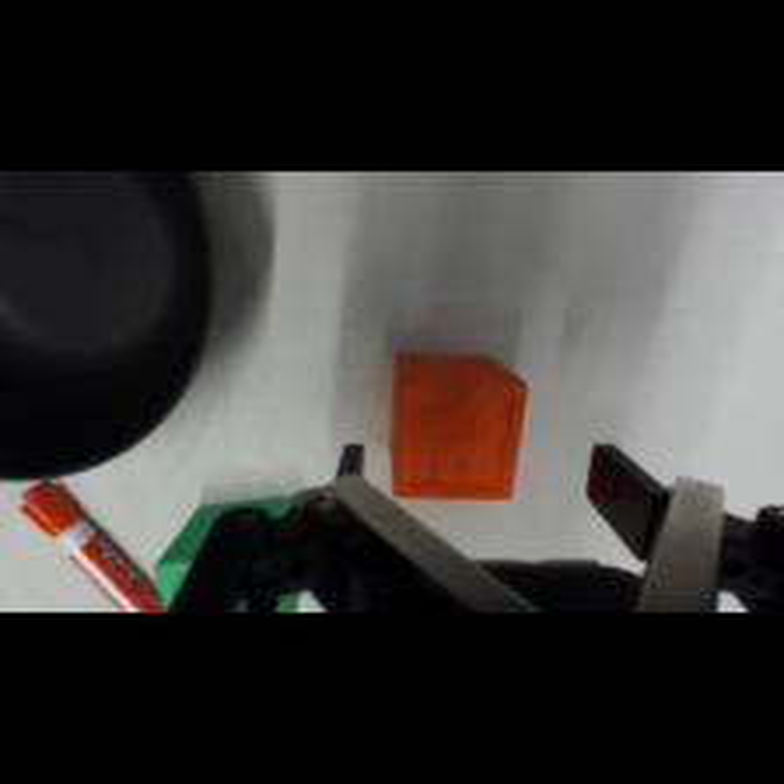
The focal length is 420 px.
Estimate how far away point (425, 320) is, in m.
0.215
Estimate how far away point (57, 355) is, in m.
0.209
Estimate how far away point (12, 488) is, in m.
0.234
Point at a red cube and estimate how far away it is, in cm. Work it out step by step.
Pixel: (460, 425)
Opposite edges: (394, 424), (520, 431)
Apparent size = √((520 - 394)² + (431 - 424)²) = 126 px
Real size ≈ 5.3 cm
Distance from the camera = focal length × real size / apparent size = 420 × 5.3 / 126 = 17.7 cm
